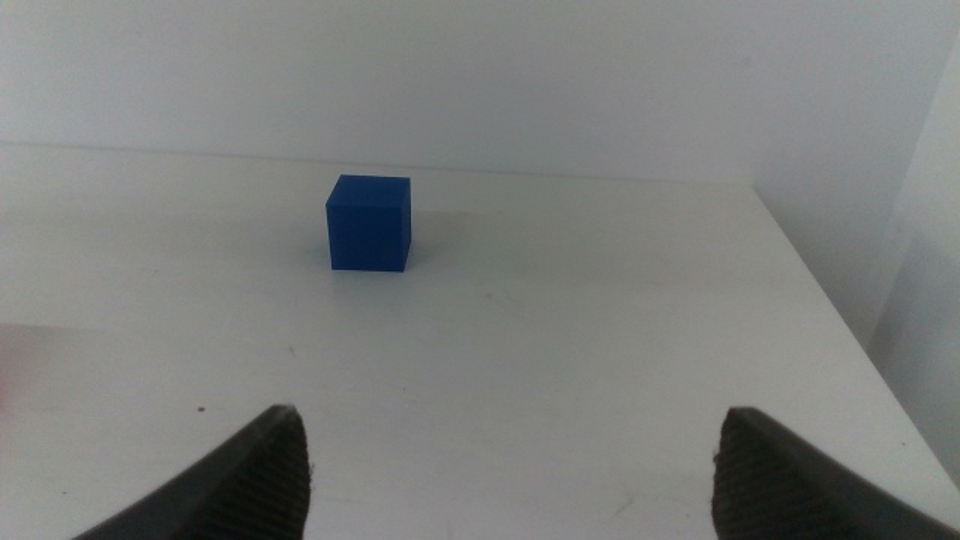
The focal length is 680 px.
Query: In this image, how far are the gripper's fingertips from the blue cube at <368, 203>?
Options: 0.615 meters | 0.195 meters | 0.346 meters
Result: 0.346 meters
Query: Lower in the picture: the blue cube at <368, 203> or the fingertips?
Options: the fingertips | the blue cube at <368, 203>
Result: the fingertips
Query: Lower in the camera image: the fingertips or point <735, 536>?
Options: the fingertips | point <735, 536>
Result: point <735, 536>
